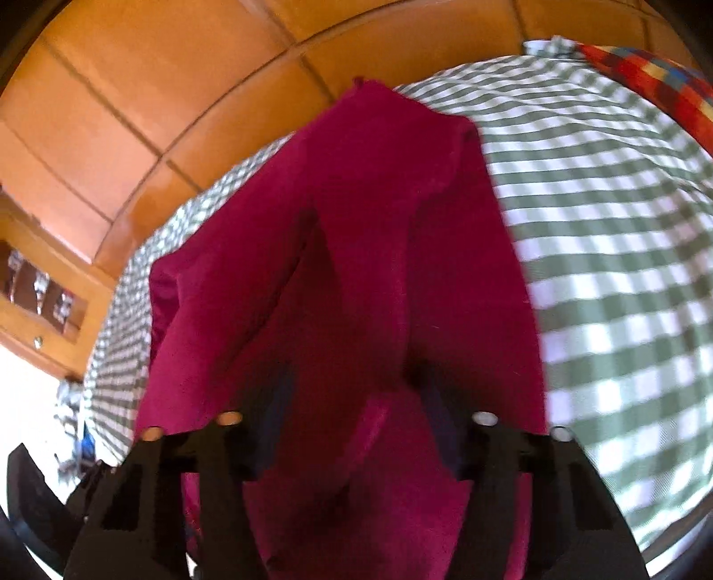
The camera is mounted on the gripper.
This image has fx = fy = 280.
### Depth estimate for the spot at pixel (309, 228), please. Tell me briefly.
Estimated at 0.216m.

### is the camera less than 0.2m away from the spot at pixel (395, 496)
yep

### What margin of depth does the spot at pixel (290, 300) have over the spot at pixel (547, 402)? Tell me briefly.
by 0.084m

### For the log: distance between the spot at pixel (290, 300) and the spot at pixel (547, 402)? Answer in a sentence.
I'd say 0.164m.

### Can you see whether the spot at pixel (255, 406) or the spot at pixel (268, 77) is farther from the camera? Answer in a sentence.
I'd go with the spot at pixel (268, 77).

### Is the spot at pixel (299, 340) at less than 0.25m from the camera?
yep

